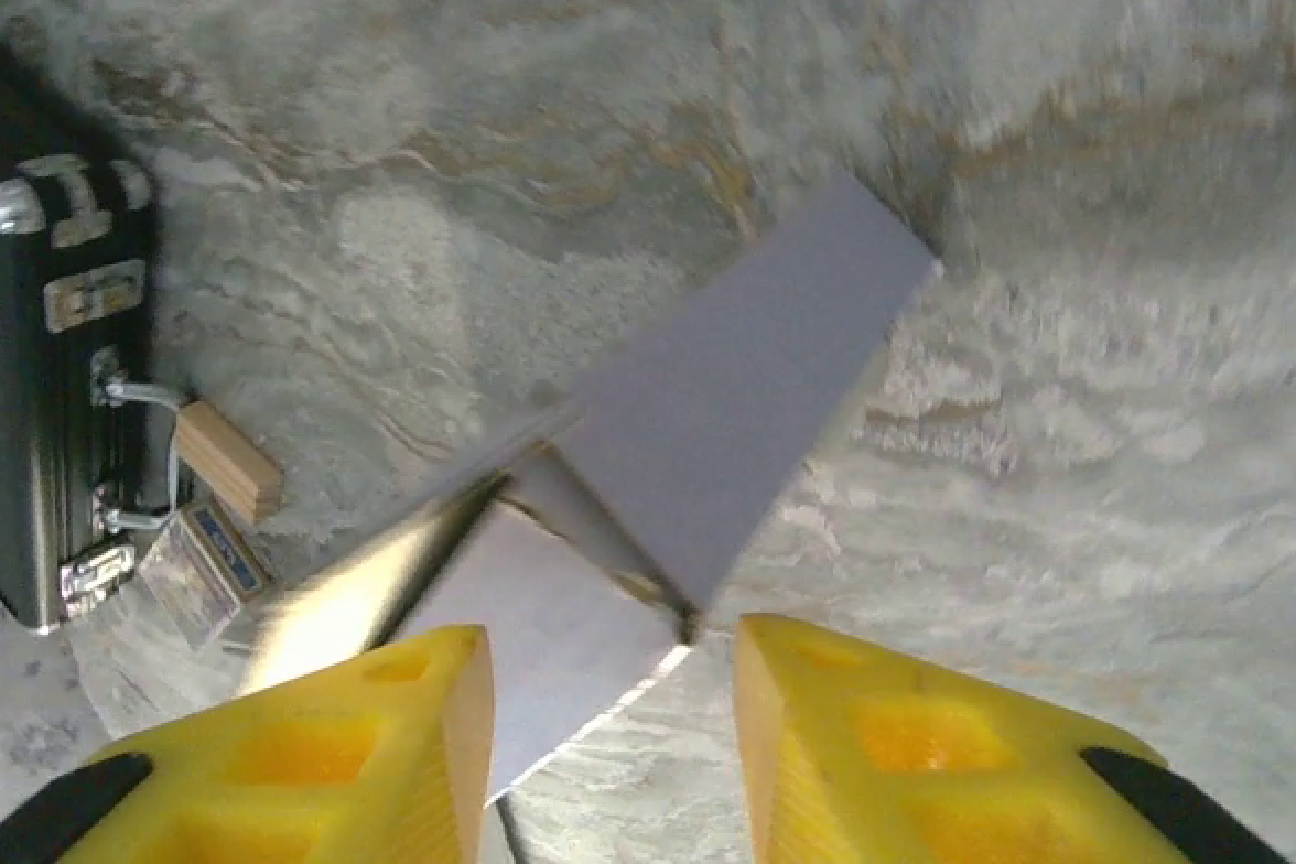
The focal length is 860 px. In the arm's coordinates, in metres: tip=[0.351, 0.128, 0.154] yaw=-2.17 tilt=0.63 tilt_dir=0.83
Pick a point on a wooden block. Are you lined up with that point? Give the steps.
Wooden block: pixel (241, 477)
Where the gripper would land if it went straight down: (661, 614)
Offset right in the picture ≈ -0.292 m
Offset up in the picture ≈ -0.127 m (as if seen from straight overhead; perspective puts the point's pixel above the landing spot)
Picture right, in the arm's axes = (cos(yaw), sin(yaw)) = (cos(-2.17), sin(-2.17)) = (-0.564, -0.826)
Picture up, in the arm's axes = (-sin(yaw), cos(yaw)) = (0.826, -0.564)
Move = offset right × picture right + offset up × picture up = -0.292 × (-0.564, -0.826) + (-0.127) × (0.826, -0.564) = (0.060, 0.313) m
Target = tip + move = (0.351, 0.128) + (0.060, 0.313) = (0.411, 0.441) m
Length of the move = √(0.060² + 0.313²) = 0.319 m
Lined up (within 0.02 m)? 0.319 ≥ 0.02, so no
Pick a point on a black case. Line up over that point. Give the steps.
Black case: pixel (25, 214)
Where the gripper would land if it went straight down: (661, 614)
Offset right in the picture ≈ -0.326 m
Offset up in the picture ≈ 0.000 m
Picture right, in the arm's axes = (cos(yaw), sin(yaw)) = (cos(-2.17), sin(-2.17)) = (-0.564, -0.826)
Picture up, in the arm's axes = (-sin(yaw), cos(yaw)) = (0.826, -0.564)
Move = offset right × picture right + offset up × picture up = -0.326 × (-0.564, -0.826) + 0.000 × (0.826, -0.564) = (0.184, 0.269) m
Target = tip + move = (0.351, 0.128) + (0.184, 0.269) = (0.535, 0.397) m
Length of the move = √(0.184² + 0.269²) = 0.326 m
Lined up before moving (within 0.02 m)? 0.326 ≥ 0.02, so no
